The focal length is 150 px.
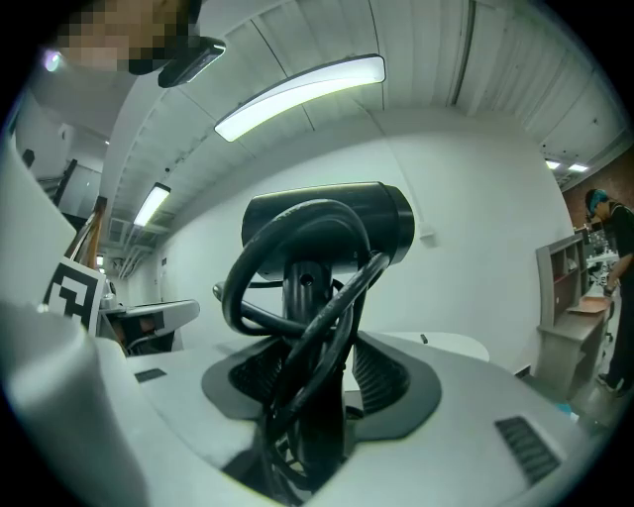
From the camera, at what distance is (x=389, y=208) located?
4.13 inches

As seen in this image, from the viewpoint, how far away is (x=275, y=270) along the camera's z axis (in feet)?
0.371

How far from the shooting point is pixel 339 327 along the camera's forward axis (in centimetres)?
9.0

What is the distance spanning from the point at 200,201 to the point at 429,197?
2.592 metres

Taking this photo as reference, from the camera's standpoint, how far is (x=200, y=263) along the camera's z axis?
151.7 cm

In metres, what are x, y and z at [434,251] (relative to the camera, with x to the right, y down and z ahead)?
(0.729, -0.023, 0.808)

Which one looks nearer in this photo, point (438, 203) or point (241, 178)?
point (438, 203)

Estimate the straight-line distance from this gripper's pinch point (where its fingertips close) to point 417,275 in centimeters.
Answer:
95.1

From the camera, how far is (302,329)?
88 millimetres

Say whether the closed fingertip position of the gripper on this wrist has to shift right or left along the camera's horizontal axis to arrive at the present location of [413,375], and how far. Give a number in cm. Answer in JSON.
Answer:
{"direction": "right", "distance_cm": 4.6}

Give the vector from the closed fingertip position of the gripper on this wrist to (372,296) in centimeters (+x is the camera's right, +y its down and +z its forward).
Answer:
(34.8, 21.2, 79.0)

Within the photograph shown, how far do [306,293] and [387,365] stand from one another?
0.215 ft

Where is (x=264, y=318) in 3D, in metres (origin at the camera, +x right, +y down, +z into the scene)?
(-0.033, 0.039, 0.085)

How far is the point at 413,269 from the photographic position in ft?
2.749

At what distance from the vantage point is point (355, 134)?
1.093m

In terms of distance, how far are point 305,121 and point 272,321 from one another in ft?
5.547

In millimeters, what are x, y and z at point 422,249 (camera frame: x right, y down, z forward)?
(654, -36, 835)

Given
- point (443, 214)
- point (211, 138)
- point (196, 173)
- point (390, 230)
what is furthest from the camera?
point (196, 173)

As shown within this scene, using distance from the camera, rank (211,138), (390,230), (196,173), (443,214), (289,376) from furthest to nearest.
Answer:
(196,173), (211,138), (443,214), (390,230), (289,376)

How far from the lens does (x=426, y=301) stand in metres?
0.784

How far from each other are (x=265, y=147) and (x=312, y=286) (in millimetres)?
1779

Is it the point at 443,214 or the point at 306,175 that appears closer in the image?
the point at 443,214

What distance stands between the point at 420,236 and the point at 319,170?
3.017ft

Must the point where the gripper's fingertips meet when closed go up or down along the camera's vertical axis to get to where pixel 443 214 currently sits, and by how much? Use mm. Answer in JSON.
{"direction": "up", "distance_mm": 322}

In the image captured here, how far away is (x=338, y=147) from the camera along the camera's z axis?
1.127 metres

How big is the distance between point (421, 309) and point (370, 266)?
3.193ft
